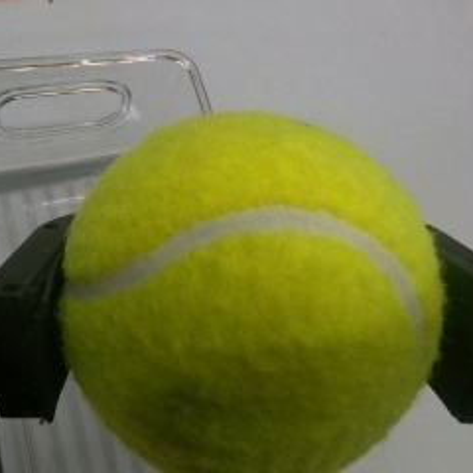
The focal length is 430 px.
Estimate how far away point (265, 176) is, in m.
0.062
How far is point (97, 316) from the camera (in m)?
0.067
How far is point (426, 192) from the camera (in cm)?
27.7
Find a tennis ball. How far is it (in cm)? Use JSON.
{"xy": [253, 310], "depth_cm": 5.7}
